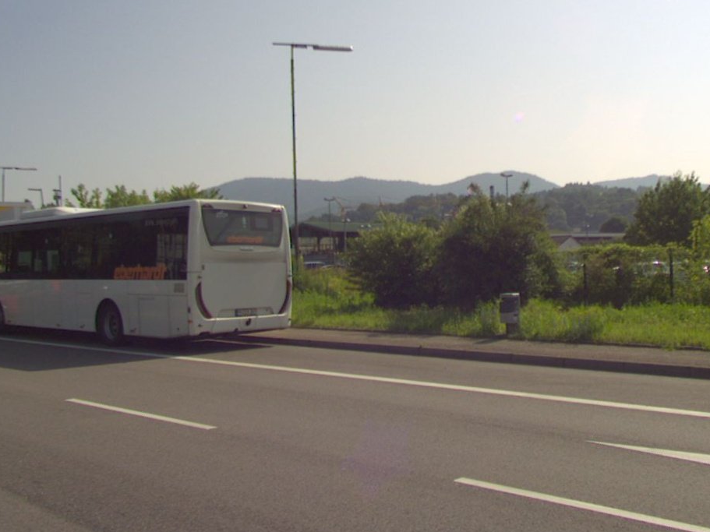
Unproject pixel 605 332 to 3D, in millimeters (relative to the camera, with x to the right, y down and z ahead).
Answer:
(4519, 1168, 13776)

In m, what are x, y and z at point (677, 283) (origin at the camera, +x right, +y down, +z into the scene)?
(7.81, 0.42, 18.34)

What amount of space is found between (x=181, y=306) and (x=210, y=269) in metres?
0.88

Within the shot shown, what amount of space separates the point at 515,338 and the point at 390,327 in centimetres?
327

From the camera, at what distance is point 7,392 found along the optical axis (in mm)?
10843

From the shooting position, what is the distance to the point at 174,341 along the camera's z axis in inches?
614

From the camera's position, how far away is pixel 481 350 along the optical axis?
13.7 metres

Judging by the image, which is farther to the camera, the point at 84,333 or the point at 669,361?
the point at 84,333

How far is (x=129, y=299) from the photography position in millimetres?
16593

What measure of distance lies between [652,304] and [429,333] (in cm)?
657

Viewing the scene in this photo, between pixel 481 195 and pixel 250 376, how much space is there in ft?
30.1

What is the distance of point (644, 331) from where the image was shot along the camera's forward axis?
1332cm

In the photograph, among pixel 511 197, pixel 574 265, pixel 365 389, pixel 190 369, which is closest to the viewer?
pixel 365 389

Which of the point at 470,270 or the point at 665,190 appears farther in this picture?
the point at 665,190

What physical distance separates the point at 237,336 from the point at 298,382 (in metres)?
5.18

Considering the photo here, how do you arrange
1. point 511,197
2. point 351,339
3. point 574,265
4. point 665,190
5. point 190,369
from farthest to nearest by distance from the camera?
point 665,190 > point 574,265 > point 511,197 > point 351,339 > point 190,369

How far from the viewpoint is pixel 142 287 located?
1624 cm

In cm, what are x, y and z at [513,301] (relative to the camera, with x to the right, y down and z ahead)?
(310, 66, 1500)

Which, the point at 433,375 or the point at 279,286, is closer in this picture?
the point at 433,375

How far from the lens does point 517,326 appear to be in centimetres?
1496

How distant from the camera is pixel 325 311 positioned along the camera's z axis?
2289cm

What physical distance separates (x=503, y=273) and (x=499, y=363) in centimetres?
558

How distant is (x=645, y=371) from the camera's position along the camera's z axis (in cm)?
1112
